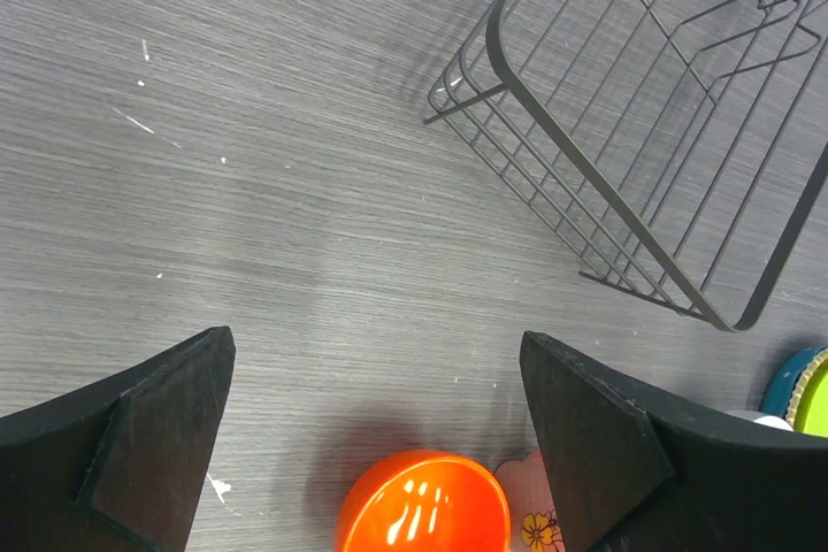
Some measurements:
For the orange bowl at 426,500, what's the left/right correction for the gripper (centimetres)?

3.0 centimetres right, more or less.

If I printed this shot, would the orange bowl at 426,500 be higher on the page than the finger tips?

No.

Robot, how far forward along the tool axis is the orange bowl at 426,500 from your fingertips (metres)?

Approximately 0.011 metres.

